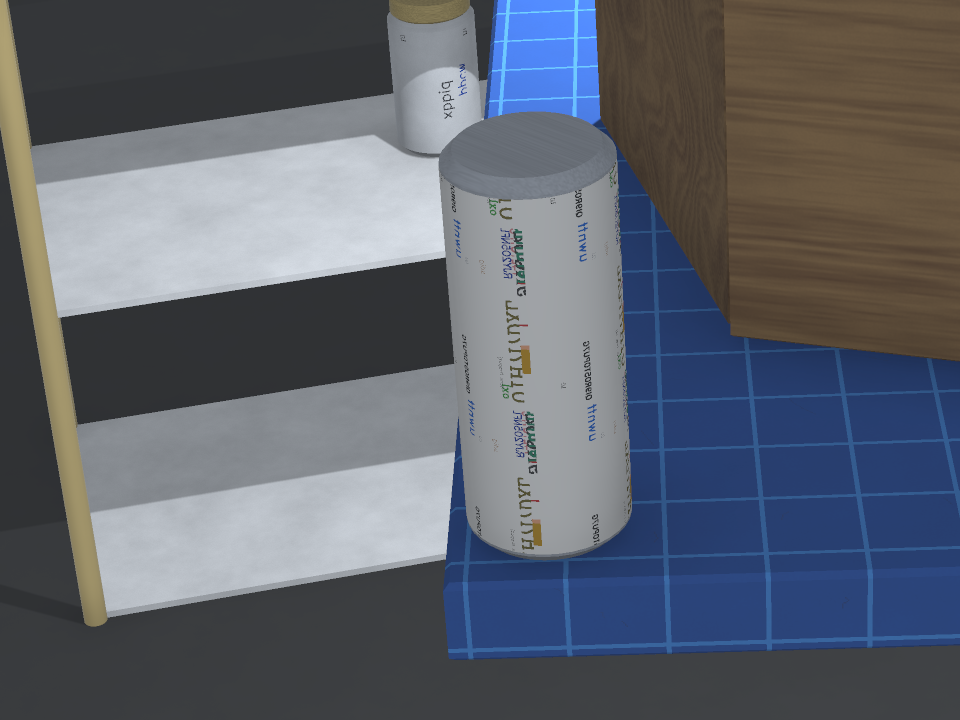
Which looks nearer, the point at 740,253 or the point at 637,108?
the point at 740,253

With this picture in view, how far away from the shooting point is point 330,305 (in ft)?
8.20

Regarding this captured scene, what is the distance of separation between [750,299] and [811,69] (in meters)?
0.09

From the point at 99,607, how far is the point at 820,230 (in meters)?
1.25

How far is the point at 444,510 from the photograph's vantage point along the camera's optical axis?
2.18 m

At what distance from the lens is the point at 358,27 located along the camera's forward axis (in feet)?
10.04

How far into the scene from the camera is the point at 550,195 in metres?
0.78

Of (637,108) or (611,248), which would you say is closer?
(611,248)

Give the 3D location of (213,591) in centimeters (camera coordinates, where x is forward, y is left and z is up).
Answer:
(210.0, 20.8, -18.1)

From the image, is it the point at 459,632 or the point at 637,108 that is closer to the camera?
the point at 459,632

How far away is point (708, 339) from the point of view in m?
0.96

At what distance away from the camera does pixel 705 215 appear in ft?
3.19

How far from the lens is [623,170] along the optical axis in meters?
1.08

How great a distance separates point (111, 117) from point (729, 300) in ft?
6.58

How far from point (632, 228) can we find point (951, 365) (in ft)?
0.51

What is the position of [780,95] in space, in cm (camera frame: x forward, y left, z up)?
(89.9, -10.0, 8.8)

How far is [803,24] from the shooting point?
0.88m

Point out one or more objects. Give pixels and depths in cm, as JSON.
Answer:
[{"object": "can", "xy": [538, 332], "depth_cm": 79.8}]
